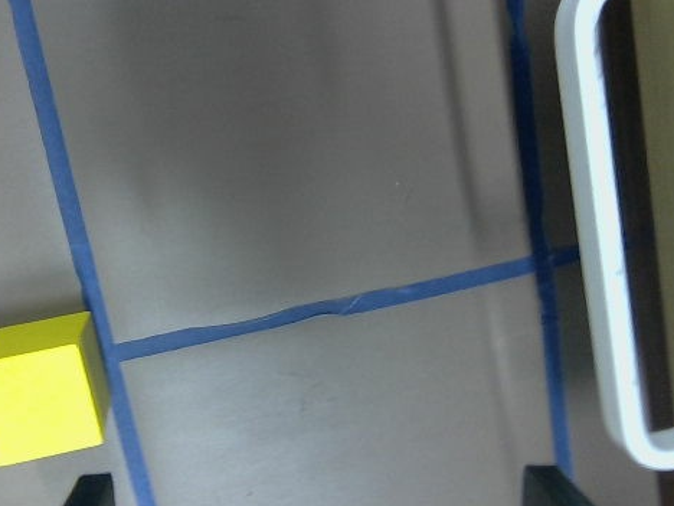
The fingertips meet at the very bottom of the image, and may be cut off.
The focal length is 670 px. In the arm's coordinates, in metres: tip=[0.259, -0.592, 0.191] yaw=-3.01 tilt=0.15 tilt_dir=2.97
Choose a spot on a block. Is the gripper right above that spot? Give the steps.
Block: pixel (38, 385)
Going straight down, the gripper lands at: (234, 296)
Error right in the image ≈ -0.093 m
Error up in the image ≈ -0.024 m
Image right, in the arm's axes = (cos(yaw), sin(yaw)) = (cos(-3.01), sin(-3.01)) = (-0.991, -0.131)
Image up, in the arm's axes = (-sin(yaw), cos(yaw)) = (0.131, -0.991)
Move = error right × image right + error up × image up = -0.093 × (-0.991, -0.131) + (-0.024) × (0.131, -0.991) = (0.089, 0.036) m
New position = tip + move = (0.259, -0.592) + (0.089, 0.036) = (0.348, -0.556) m
Length of the move = √(0.089² + 0.036²) = 0.096 m
Lined up (within 0.02 m)? 0.096 ≥ 0.02, so no
